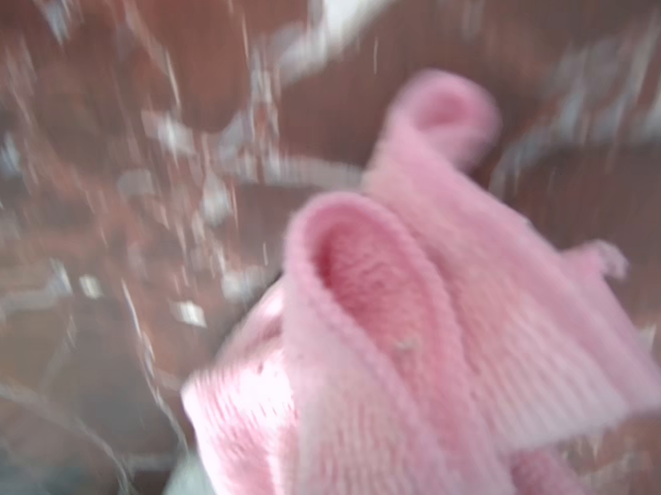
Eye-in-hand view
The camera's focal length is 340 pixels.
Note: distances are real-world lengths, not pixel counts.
The Euclidean distance from the point at (247, 311) to the point at (130, 288) measures 5.6 cm.
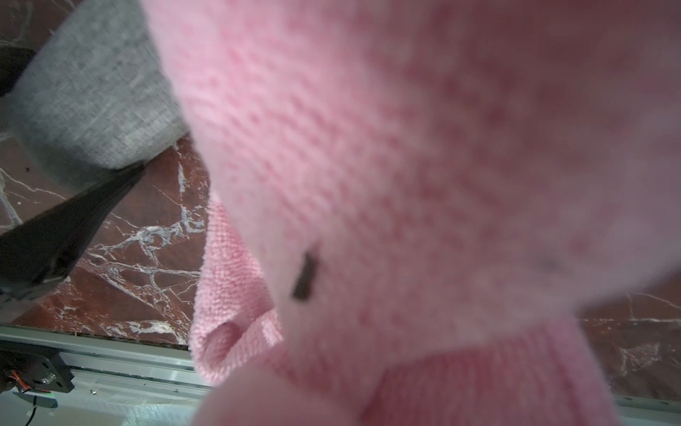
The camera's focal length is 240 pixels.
The Euclidean distance from the point at (133, 224) to the point at (92, 108) measures 11.6 cm.
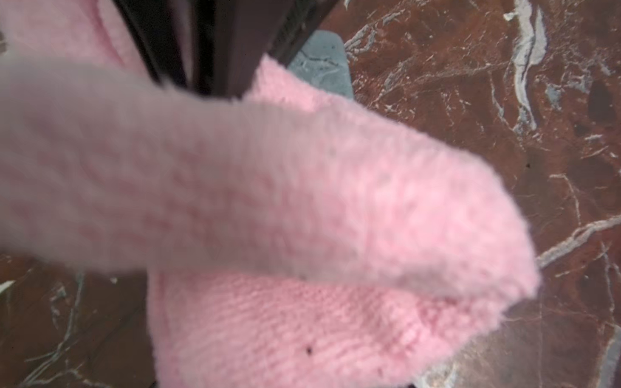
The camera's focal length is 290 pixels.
The Euclidean distance from the point at (552, 350) to the point at (23, 350) measures 21.1 cm.
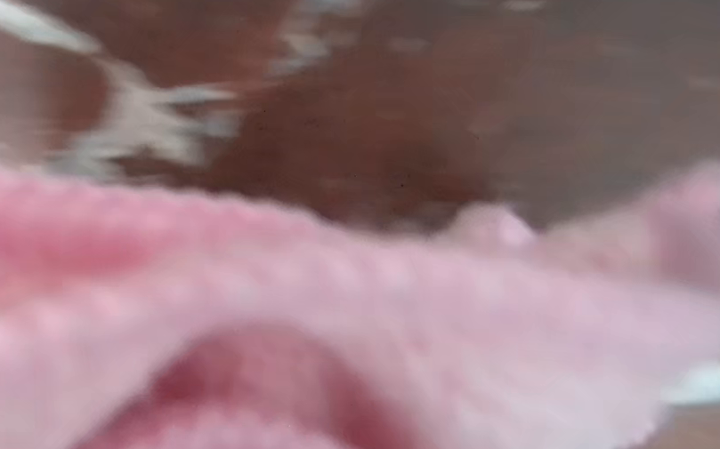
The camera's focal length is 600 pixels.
The Euclidean distance from the point at (67, 100) to the point at (141, 92) measures 1.2 cm.
